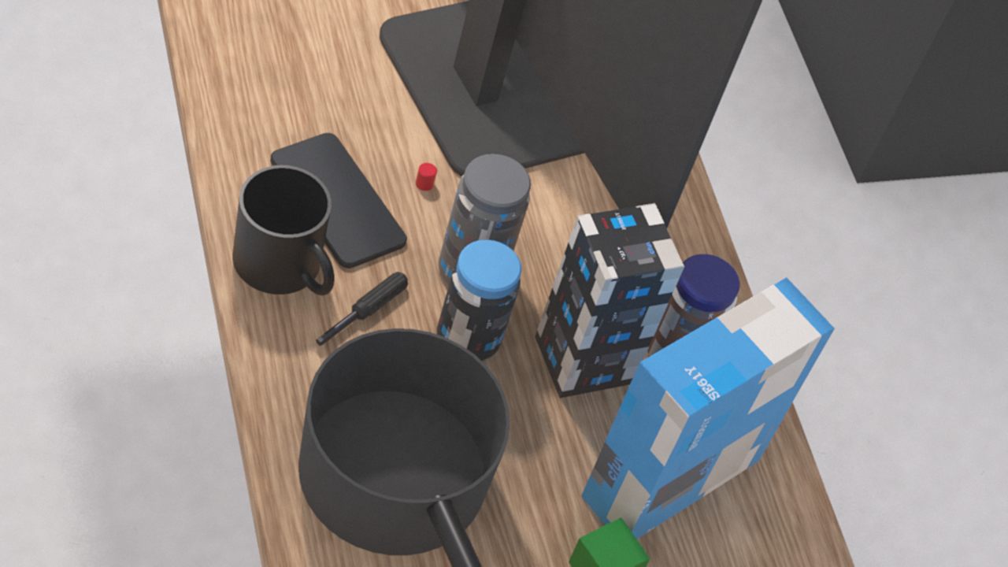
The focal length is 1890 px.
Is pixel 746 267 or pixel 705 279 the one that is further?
pixel 746 267

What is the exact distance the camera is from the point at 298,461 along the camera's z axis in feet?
5.322

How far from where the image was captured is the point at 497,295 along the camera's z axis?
163.9 cm

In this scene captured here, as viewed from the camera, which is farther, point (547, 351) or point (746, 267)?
point (746, 267)

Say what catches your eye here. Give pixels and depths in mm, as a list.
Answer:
- jar (480, 297): 1641 mm
- mug (283, 213): 1757 mm

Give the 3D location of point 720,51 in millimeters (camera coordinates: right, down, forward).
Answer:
(172, -185, 1506)

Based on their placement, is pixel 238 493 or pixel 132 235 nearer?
pixel 238 493

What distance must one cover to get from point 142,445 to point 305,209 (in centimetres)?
96.1

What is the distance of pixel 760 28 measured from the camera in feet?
10.891

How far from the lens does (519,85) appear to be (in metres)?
1.922

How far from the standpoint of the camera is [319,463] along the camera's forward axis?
5.051 feet

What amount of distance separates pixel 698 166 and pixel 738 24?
1.481 ft

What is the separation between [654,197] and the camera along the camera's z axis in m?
1.665

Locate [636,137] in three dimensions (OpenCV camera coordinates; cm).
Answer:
(11.7, -12.9, 166.6)

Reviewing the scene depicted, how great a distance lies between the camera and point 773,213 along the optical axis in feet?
10.076

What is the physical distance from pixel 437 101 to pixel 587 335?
1.198 feet

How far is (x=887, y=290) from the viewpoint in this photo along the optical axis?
9.905ft

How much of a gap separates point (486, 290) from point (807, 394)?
1.333 metres
